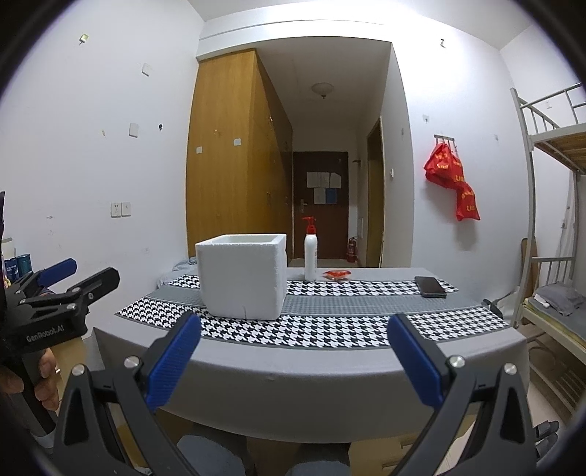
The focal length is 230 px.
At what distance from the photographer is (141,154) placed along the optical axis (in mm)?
1169

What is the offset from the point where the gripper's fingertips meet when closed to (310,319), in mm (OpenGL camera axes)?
(35, -112, -327)

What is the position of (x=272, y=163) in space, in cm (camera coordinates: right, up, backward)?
(-24.4, 100.2, -248.6)

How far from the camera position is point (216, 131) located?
1648 millimetres

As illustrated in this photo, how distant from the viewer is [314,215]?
419.9 centimetres

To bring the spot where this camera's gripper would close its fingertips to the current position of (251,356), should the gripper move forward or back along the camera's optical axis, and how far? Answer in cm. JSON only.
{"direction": "forward", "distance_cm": 19.9}

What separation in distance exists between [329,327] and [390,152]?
6.727 ft

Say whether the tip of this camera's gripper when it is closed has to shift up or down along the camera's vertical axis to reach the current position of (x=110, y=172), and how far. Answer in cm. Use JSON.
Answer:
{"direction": "up", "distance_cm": 48.6}

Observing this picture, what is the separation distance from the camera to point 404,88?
4.209 feet

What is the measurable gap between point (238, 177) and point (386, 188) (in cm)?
149.3

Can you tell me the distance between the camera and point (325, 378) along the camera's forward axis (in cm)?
28.3

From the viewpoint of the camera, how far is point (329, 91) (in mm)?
2394

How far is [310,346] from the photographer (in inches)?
14.15

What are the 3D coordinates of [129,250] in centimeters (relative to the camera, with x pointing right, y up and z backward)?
(-104.4, -0.6, -115.2)

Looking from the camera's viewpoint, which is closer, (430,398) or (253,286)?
(430,398)

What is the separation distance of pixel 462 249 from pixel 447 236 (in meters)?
0.19

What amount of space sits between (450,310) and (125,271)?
158.4 cm

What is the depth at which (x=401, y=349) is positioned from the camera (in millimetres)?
91

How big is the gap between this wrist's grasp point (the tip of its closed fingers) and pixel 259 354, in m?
0.25

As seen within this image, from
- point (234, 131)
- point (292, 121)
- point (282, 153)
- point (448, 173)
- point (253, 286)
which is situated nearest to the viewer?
point (253, 286)

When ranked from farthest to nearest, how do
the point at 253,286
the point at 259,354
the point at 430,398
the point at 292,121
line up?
the point at 292,121, the point at 253,286, the point at 259,354, the point at 430,398

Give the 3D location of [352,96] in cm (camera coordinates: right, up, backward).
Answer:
(81.4, 210.3, -248.2)

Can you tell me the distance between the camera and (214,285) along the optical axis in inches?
17.41

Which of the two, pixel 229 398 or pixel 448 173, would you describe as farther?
pixel 448 173

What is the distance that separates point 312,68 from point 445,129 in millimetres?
1571

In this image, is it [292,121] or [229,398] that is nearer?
[229,398]

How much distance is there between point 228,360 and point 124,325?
0.907ft
